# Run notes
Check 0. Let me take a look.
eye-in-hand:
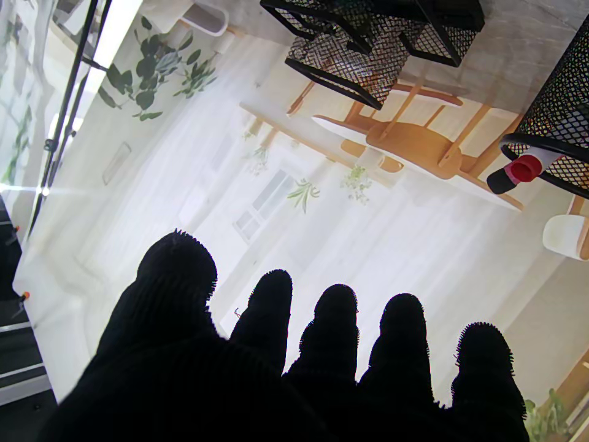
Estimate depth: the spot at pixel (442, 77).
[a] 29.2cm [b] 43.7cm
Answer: b
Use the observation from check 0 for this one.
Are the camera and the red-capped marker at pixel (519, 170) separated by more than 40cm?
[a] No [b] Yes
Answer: a
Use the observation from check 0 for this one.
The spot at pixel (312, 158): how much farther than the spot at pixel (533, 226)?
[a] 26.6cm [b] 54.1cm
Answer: a
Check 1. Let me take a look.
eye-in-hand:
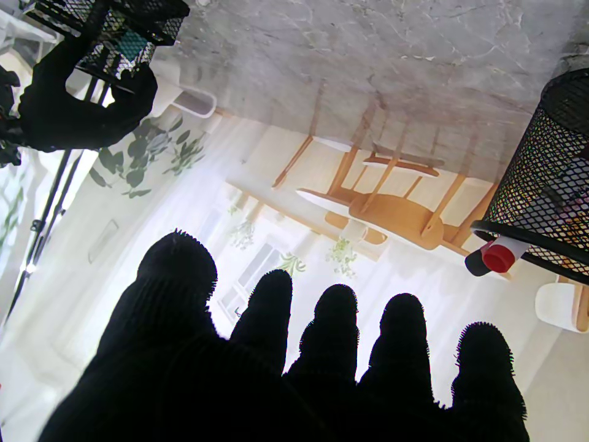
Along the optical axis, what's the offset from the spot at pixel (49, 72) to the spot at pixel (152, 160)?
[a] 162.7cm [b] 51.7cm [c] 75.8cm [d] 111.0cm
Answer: c
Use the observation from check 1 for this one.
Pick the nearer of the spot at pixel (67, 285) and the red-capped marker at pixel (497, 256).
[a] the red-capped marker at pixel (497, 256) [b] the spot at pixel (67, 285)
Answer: a
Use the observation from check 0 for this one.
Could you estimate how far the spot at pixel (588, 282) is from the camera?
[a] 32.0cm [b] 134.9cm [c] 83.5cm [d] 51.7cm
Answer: a
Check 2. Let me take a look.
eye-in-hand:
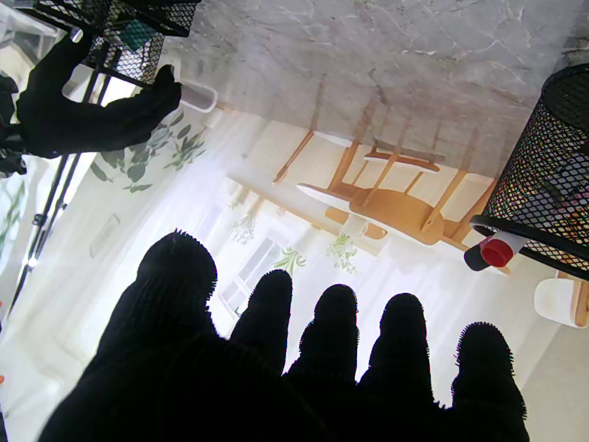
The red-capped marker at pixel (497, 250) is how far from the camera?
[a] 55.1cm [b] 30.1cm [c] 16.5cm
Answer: c
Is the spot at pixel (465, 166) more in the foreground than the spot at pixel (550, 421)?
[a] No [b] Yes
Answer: a
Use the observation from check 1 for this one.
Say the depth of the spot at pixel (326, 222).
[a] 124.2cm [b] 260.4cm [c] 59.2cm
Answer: c
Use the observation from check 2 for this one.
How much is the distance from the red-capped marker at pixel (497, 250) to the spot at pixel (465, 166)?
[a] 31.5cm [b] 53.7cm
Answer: a
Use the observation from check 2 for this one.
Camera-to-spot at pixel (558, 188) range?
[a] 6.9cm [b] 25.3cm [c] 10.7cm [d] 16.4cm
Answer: d
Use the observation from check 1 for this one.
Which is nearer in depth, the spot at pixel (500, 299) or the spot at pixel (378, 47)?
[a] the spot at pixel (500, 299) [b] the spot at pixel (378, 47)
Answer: b
